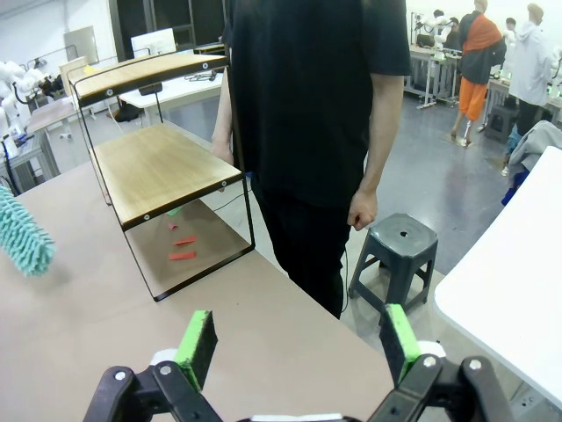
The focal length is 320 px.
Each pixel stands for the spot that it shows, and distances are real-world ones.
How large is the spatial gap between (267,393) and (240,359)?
65 millimetres

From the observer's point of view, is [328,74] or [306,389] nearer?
[306,389]

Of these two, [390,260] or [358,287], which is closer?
[390,260]

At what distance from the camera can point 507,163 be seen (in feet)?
7.886

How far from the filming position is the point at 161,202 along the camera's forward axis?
0.438 metres

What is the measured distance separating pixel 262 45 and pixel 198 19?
22.881 feet

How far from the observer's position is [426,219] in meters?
1.962

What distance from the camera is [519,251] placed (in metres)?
0.524

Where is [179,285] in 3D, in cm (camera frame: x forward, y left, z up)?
(51.6, 17.5, -11.4)

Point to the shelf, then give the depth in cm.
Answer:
(159, 168), 53.2 cm

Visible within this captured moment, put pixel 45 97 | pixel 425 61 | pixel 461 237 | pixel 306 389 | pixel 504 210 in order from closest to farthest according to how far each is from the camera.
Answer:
pixel 306 389 → pixel 504 210 → pixel 461 237 → pixel 45 97 → pixel 425 61

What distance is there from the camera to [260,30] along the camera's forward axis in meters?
0.525

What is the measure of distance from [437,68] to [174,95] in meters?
3.754

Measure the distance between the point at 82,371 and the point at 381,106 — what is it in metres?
0.679

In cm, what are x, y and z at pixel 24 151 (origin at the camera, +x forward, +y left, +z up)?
(166.7, 181.8, 47.4)

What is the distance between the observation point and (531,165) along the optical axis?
146.9 centimetres

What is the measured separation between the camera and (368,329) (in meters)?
1.310

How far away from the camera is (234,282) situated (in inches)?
20.56

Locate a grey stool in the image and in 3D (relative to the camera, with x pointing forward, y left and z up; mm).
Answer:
(399, 242), at (1216, -479, -94)
